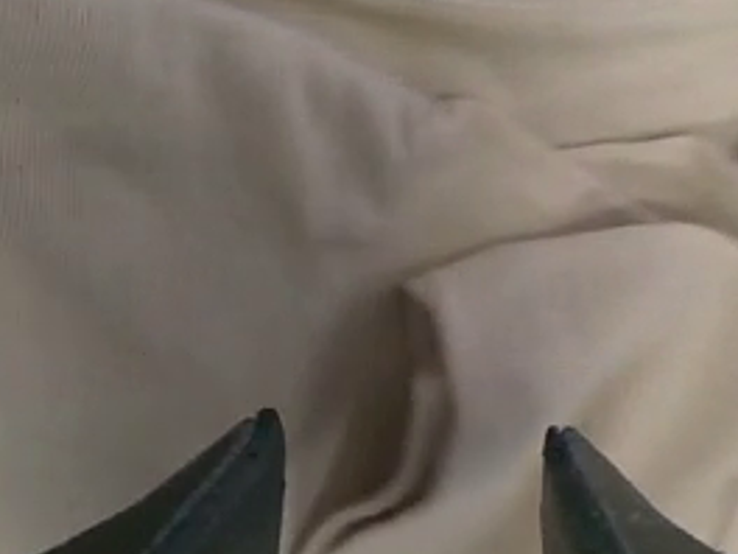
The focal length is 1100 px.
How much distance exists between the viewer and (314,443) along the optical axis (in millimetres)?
169

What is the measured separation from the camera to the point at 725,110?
0.643 ft

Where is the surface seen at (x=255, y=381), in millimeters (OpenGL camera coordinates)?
(-16, -15, -161)

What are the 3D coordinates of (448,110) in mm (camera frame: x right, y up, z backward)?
(12, 24, -162)

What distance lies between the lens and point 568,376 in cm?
17.4

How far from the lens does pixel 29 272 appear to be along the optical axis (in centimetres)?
13.9

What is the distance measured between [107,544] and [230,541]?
18 millimetres

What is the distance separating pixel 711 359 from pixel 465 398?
0.158 ft

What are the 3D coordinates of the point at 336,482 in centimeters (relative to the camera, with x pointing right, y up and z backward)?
(-0.5, -3.2, -17.2)

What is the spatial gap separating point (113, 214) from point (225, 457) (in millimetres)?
34

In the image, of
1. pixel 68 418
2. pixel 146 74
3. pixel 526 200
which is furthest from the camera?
pixel 526 200

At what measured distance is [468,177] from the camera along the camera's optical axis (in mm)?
165

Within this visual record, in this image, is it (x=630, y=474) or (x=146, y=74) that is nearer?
(x=146, y=74)

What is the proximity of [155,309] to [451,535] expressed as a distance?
0.212ft

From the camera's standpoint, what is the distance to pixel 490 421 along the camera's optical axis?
170mm

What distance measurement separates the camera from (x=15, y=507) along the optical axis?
0.495 ft

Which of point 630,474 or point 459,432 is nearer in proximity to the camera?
point 459,432

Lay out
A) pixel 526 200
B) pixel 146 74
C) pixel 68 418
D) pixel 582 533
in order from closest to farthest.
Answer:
pixel 582 533
pixel 146 74
pixel 68 418
pixel 526 200

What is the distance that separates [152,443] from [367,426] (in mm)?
34

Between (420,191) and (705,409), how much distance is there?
69 millimetres

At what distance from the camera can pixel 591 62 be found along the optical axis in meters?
0.180

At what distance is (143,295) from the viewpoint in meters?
0.147
